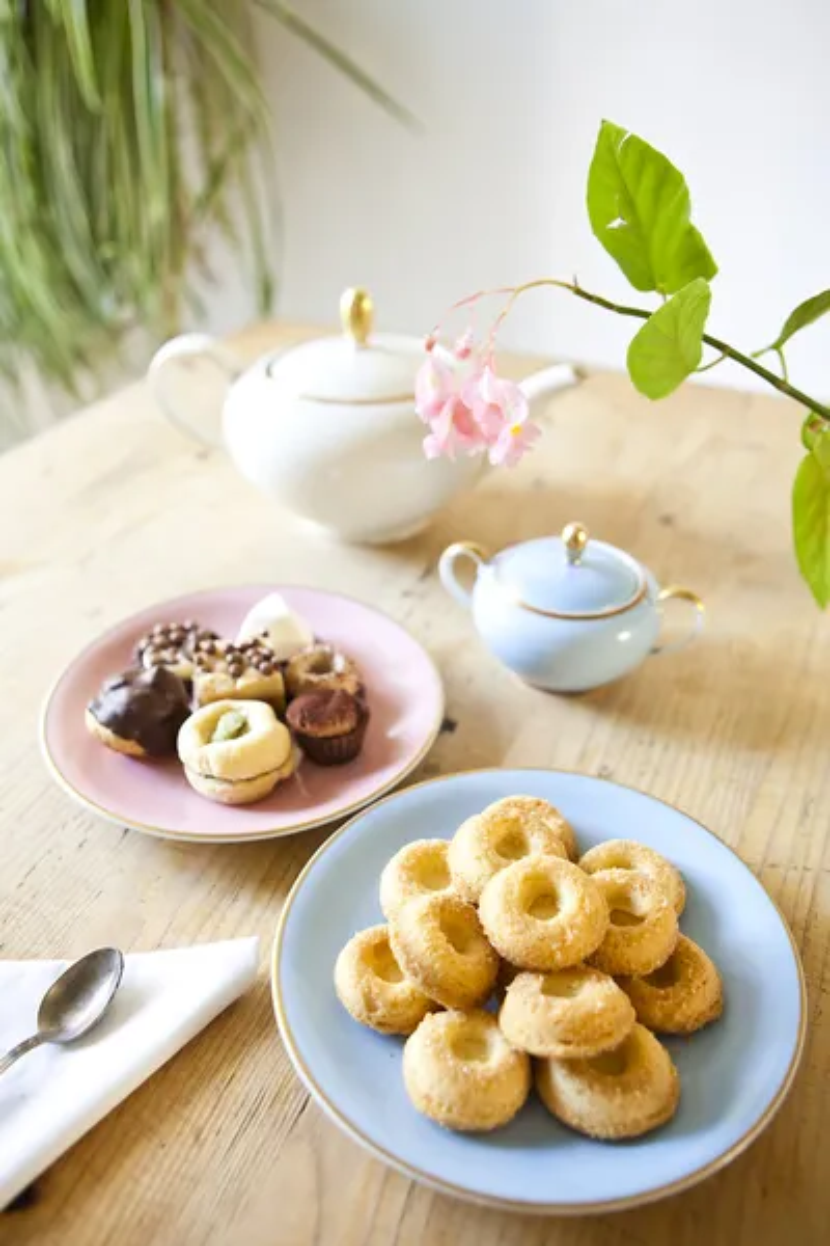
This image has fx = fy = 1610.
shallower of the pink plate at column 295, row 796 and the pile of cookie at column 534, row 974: The pile of cookie
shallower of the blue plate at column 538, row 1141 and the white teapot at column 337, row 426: The blue plate
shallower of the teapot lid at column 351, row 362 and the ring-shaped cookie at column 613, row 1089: The ring-shaped cookie
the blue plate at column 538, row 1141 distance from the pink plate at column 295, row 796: 23 cm
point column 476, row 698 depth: 86 cm
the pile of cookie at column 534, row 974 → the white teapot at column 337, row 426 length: 40 cm
